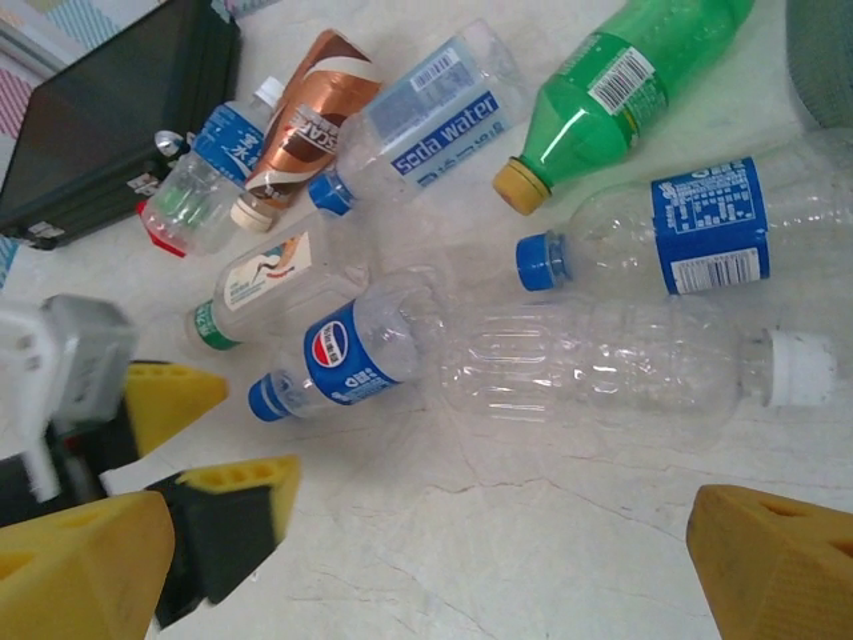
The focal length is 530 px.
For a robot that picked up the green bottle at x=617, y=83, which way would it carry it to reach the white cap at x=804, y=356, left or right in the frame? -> right
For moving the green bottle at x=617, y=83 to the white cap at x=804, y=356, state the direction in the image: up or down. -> down
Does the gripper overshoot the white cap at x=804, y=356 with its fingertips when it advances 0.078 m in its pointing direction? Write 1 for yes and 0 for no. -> 0
